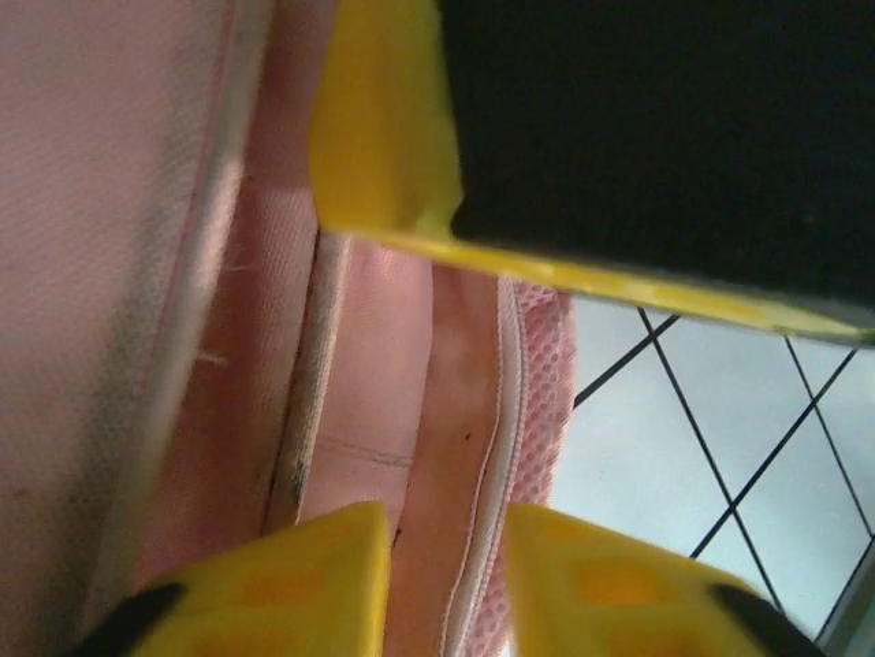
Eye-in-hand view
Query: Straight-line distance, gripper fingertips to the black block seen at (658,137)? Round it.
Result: About 8 centimetres
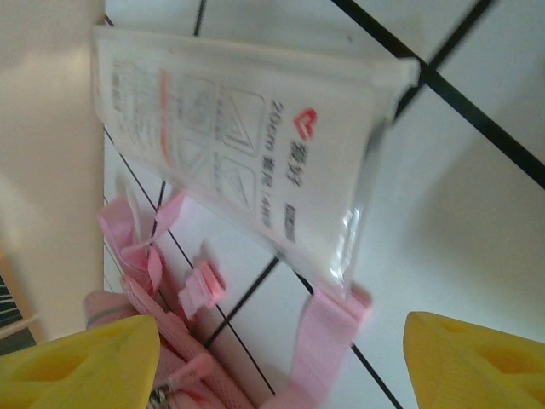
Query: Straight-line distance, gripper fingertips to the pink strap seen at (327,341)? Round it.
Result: About 7 centimetres
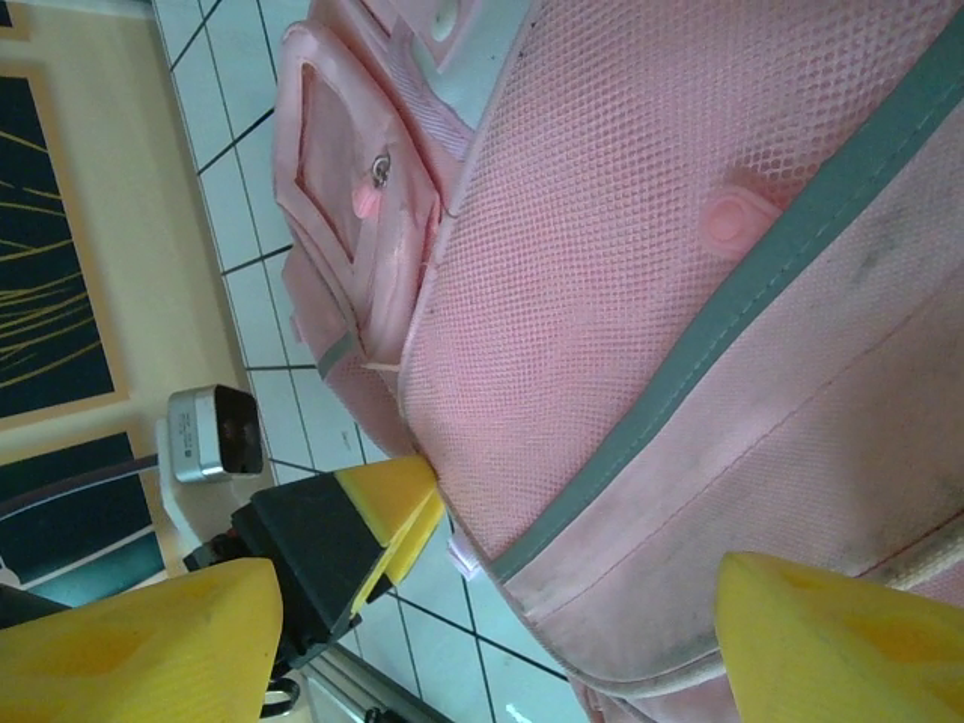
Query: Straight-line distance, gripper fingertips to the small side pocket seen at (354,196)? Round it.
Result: About 21 centimetres
